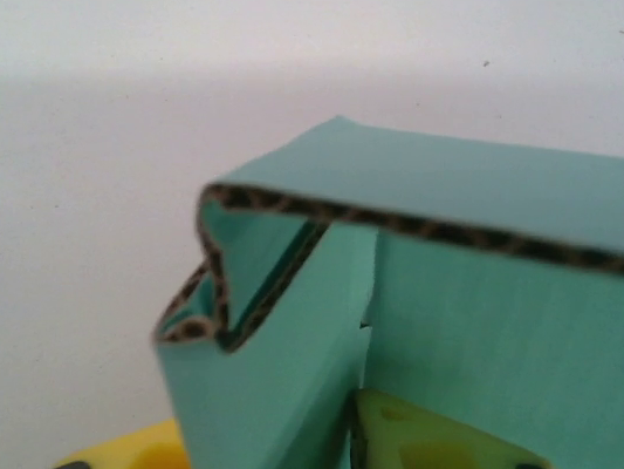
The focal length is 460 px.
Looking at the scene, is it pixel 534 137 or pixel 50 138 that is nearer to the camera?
pixel 50 138

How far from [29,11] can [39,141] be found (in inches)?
1.70

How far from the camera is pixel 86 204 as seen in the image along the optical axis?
12.0 centimetres

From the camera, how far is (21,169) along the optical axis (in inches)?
4.60

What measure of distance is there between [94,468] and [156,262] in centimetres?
6.7

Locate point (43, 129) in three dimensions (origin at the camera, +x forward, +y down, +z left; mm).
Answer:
(123, -28, 73)

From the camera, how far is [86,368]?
0.107 meters

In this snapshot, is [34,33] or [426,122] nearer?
[34,33]

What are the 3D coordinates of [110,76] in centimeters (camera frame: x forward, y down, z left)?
(13.6, -4.7, 6.0)

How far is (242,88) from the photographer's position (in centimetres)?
15.4

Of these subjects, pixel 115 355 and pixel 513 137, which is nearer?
pixel 115 355

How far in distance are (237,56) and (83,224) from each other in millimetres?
78

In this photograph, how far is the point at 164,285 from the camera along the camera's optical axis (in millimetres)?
122

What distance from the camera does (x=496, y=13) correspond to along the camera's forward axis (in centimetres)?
23.3

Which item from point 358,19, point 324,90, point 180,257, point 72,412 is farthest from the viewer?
point 358,19

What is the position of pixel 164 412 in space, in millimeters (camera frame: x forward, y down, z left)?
(111, 44, 36)

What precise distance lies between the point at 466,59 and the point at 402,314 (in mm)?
166

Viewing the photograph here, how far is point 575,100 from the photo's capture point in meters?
0.235

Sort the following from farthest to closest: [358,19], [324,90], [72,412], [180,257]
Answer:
[358,19]
[324,90]
[180,257]
[72,412]

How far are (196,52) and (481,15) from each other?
0.151m

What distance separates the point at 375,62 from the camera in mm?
185

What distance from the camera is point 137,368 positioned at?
0.112 metres

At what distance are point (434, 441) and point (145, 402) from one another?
0.072 metres
